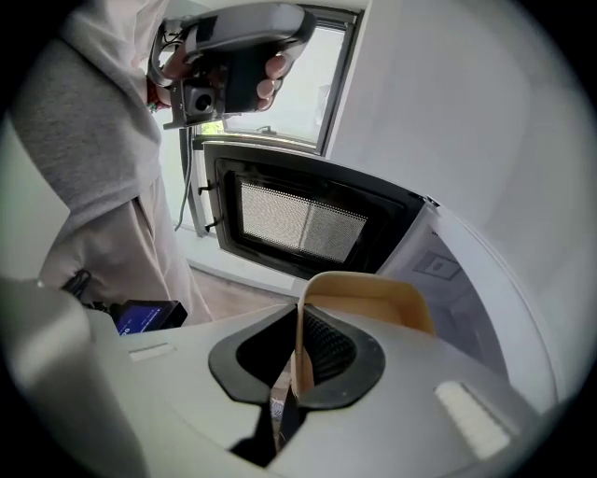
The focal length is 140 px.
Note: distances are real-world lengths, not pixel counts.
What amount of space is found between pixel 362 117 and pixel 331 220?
0.403 m

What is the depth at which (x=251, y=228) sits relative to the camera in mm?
270

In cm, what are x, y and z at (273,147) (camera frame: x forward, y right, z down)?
(16.6, -3.4, -11.7)

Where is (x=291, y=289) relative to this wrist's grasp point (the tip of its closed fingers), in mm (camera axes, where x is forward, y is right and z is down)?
(852, -48, 326)

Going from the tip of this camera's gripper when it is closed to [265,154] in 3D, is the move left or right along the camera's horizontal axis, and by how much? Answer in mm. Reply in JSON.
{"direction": "left", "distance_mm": 38}

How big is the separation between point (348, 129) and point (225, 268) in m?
1.135

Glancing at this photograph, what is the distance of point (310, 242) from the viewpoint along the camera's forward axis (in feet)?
0.833

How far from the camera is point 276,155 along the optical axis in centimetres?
16.5

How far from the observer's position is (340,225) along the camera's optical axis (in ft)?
0.715

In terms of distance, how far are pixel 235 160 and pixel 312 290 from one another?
0.202 metres

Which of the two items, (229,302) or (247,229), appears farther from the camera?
(229,302)

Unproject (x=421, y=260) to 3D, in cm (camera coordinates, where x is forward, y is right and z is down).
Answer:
(21.4, 22.9, 4.4)

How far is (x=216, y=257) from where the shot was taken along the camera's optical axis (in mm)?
1067

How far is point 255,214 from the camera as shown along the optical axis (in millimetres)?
248

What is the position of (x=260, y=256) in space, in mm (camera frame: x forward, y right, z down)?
(301, -85, 43)

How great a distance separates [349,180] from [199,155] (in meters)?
1.158

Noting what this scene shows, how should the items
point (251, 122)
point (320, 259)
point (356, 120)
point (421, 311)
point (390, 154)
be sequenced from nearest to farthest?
1. point (421, 311)
2. point (320, 259)
3. point (356, 120)
4. point (390, 154)
5. point (251, 122)

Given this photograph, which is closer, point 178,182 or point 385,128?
point 385,128

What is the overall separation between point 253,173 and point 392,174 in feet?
1.679

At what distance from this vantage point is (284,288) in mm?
954

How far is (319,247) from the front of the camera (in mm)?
256

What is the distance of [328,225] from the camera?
22.3 centimetres

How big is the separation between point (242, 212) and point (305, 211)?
0.122 meters

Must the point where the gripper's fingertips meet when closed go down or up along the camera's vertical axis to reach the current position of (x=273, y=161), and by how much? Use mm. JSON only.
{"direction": "up", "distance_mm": 152}

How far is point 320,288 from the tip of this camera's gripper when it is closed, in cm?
3.5

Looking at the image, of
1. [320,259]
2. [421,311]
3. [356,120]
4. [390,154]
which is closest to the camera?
[421,311]

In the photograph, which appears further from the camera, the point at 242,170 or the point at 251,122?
the point at 251,122
